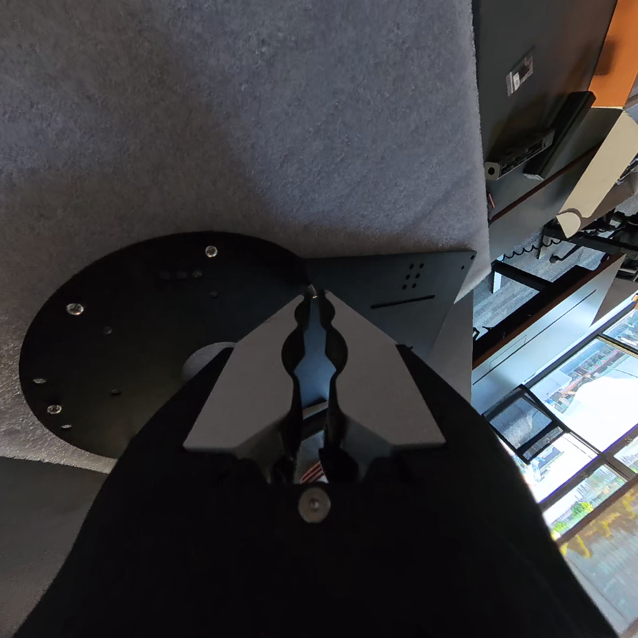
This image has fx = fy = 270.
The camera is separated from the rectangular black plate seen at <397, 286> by 19.3 cm.
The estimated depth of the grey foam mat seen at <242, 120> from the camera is 10.7 cm.
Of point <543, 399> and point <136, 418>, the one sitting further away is point <543, 399>.
